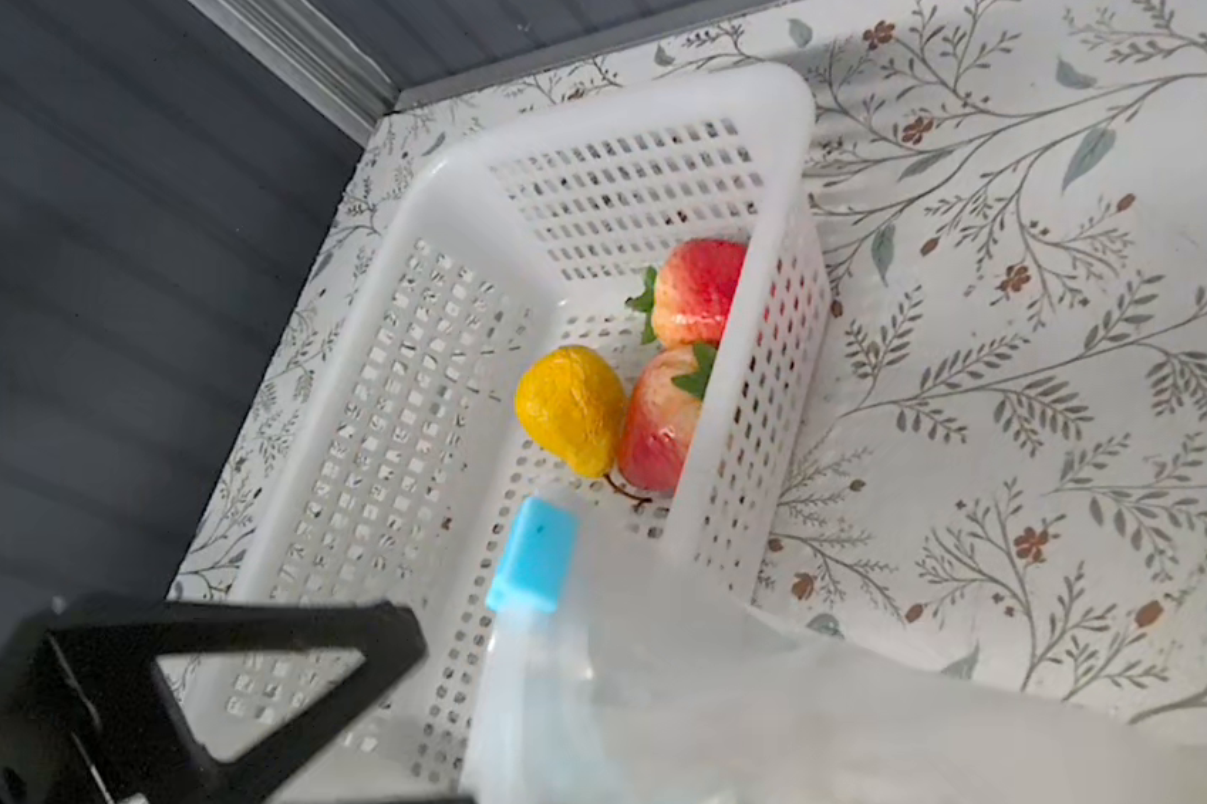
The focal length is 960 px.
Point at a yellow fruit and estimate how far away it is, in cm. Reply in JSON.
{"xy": [566, 394], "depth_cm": 46.0}
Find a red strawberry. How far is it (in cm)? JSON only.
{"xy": [671, 388], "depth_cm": 41.7}
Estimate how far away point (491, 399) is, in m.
0.550
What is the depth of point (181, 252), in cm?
77.0
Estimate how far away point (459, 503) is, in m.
0.536
